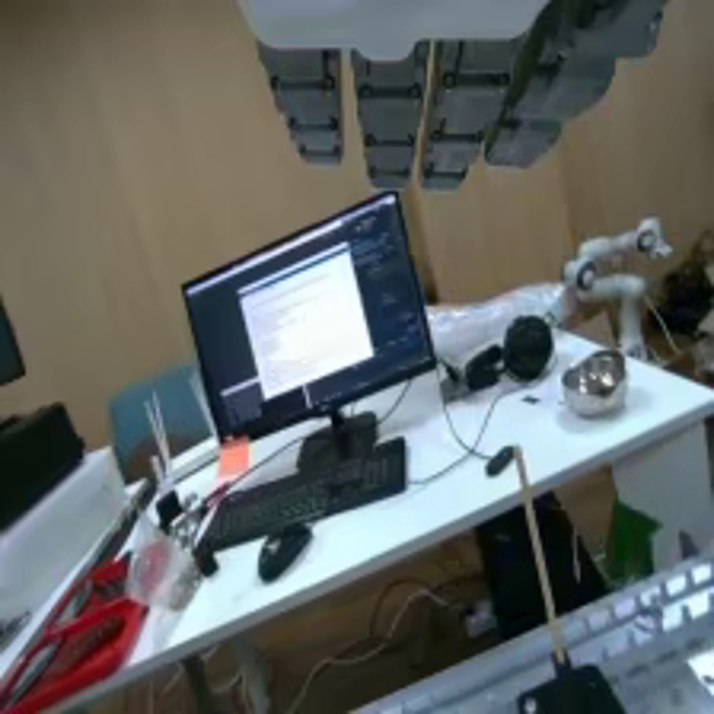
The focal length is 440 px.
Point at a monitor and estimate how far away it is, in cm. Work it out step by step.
Position in the image: (313, 326)
Opposite edges: (203, 367), (422, 310)
Apparent size = sqrt((422 - 203)**2 + (367 - 310)**2) = 226 px
True size ~ 53.7 cm
Distance from the camera = focal length * true size / apparent size = 440 * 53.7 / 226 = 104.5 cm
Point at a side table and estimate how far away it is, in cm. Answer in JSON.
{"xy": [463, 479], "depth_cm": 77.0}
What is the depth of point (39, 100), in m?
2.516
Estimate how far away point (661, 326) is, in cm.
280.0
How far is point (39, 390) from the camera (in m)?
2.751
